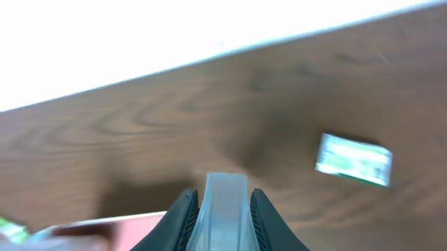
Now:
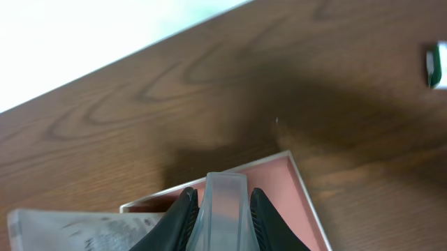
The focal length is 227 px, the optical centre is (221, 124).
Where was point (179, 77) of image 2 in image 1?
[134, 115]
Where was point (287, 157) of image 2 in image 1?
hidden
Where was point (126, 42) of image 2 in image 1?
[96, 77]
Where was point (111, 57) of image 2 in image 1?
[83, 86]
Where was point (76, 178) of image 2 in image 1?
[32, 188]
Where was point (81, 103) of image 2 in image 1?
[51, 121]
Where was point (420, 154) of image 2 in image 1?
[296, 223]
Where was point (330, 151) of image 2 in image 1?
hidden
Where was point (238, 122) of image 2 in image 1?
[169, 166]
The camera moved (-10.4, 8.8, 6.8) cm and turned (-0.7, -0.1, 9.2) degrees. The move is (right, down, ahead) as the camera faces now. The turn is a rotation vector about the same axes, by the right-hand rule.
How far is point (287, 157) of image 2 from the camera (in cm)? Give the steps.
In image 1: hidden, so can't triangulate
Depth ≈ 28.9 cm
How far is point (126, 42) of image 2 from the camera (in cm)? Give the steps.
In image 1: (96, 77)
Lens distortion: small
Without the rotation = (96, 77) rotated by (0.7, 0.1, -9.2) degrees = (90, 95)
Disparity in y = 95 - 42 = 53 px
Pixels from centre = 95 - 124 = -29 px
Depth = (focal length * move down - pixels from centre * move ahead) / disparity = (227 * 8.8 - (-29) * 6.8) / 53 = (1997.6 - (-197.2)) / 53 = 2194.8 / 53 = 41.4 cm
